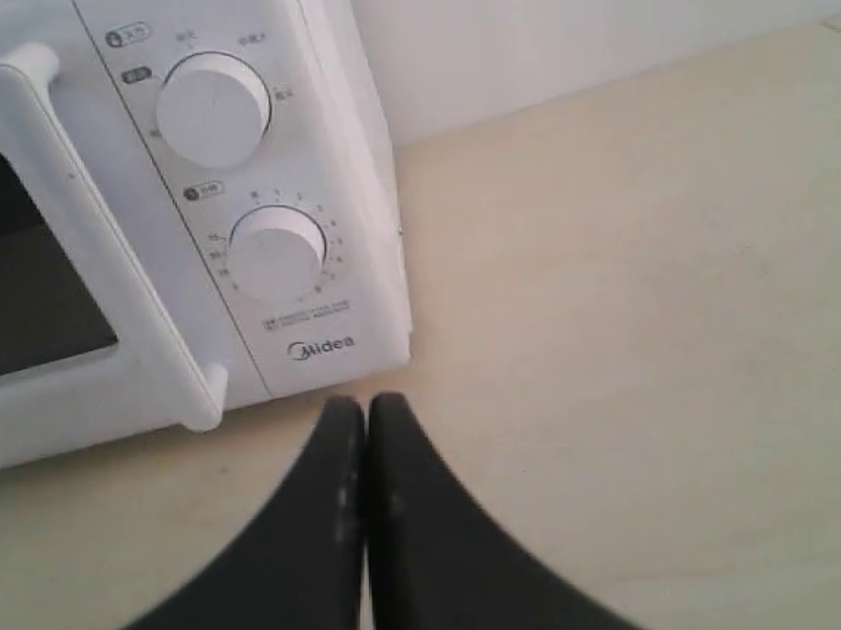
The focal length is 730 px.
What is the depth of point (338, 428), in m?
0.102
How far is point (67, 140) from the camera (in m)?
0.290
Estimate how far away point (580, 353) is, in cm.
38.9
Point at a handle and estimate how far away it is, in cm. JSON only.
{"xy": [52, 171], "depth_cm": 29.3}
